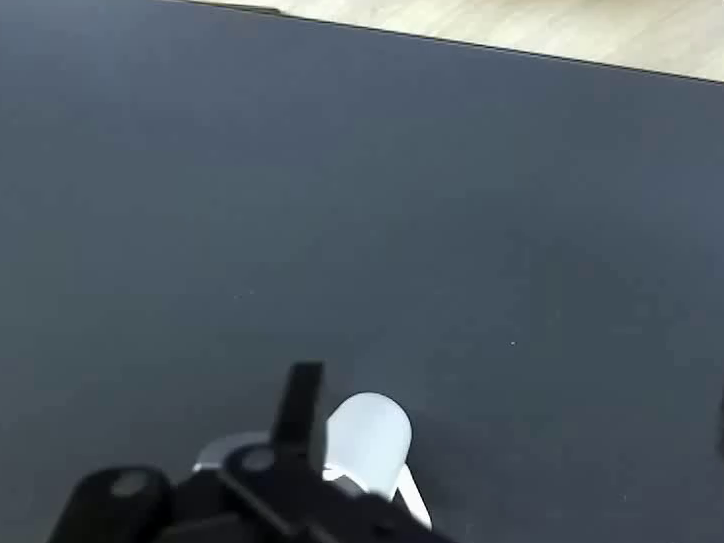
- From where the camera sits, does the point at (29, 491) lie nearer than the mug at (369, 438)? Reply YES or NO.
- NO
